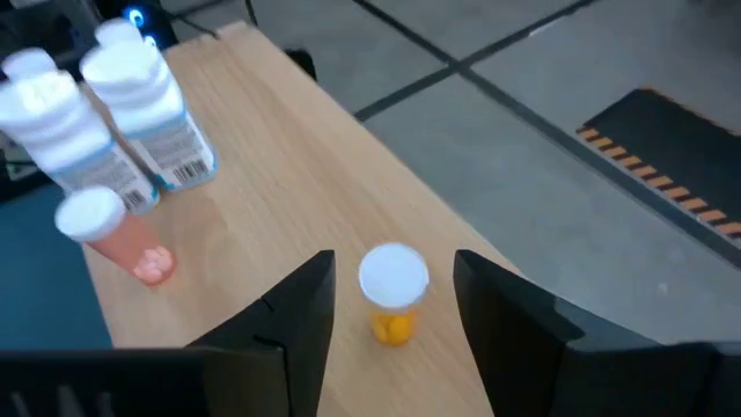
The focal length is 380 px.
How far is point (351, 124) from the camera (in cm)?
27.5
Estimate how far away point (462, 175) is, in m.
1.446
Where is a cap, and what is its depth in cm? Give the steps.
Position in the image: (117, 30)
Edges: (95, 33), (138, 29)
Span in the image = sqrt((138 - 95)**2 + (33 - 29)**2) = 43 px
Physical span ~ 2.9 cm
Distance from the camera = focal length * physical span / span in the image = 380 * 2.9 / 43 = 25.6 cm
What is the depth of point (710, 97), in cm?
159.2
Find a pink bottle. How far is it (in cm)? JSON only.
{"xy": [94, 220], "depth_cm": 16.5}
